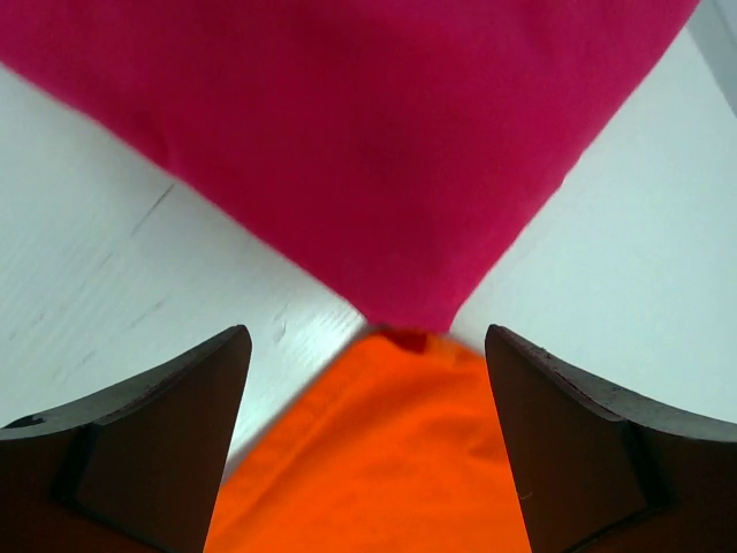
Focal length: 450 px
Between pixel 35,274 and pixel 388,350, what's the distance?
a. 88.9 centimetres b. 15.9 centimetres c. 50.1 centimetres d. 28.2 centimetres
b.
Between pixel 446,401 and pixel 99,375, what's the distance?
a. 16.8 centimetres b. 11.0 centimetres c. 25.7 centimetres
a.
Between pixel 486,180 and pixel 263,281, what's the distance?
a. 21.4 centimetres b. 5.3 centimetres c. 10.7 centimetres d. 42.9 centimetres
c.
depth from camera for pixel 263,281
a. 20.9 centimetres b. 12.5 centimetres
a.
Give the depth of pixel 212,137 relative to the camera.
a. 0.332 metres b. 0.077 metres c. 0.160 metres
c.
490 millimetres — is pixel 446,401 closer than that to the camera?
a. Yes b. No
a.
